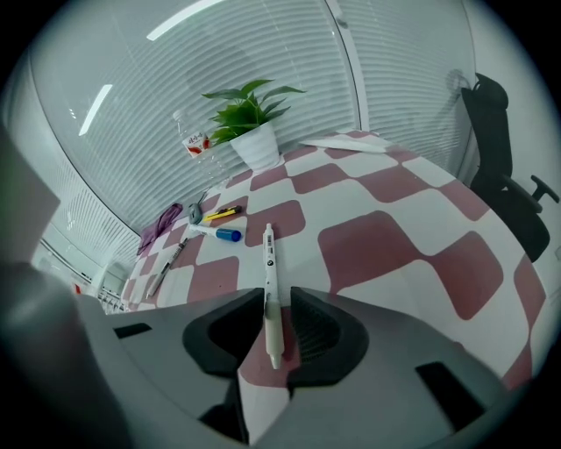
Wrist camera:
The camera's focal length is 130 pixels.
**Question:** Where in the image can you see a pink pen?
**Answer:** no pink pen visible

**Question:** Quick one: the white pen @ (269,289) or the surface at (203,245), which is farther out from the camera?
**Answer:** the surface at (203,245)

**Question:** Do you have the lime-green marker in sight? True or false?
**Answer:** false

